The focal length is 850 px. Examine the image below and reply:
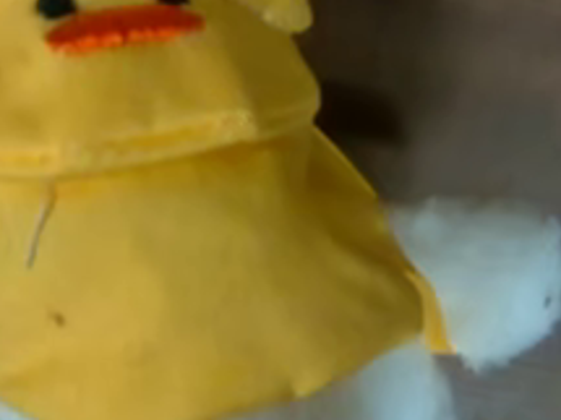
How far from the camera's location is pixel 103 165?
0.237ft

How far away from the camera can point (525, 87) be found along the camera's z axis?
0.417ft

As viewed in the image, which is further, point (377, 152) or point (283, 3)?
point (377, 152)

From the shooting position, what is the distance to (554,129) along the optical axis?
0.129 metres

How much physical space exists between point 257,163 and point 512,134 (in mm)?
64

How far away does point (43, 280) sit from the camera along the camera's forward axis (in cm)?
7.1

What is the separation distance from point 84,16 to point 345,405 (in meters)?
0.042

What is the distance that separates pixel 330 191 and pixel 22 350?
33mm

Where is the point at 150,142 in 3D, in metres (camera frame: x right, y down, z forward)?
(-0.012, -0.006, 0.074)

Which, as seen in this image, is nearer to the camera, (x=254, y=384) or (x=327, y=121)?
(x=254, y=384)

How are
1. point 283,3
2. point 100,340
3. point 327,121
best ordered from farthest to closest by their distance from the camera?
1. point 327,121
2. point 283,3
3. point 100,340

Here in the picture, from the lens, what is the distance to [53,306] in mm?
70

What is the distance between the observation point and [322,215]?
0.080 meters

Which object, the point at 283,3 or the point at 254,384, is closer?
the point at 254,384

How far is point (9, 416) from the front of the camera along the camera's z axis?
7.1 cm

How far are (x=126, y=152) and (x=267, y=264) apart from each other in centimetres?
1.6

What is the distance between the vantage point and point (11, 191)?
0.072m

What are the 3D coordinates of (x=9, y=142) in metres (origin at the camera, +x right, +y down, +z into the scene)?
(-0.024, -0.006, 0.072)

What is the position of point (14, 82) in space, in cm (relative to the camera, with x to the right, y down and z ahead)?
(-2.4, -1.1, 7.4)

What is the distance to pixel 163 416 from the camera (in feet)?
0.221

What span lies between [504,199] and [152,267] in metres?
0.077

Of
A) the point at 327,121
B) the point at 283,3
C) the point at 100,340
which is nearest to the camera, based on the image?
the point at 100,340
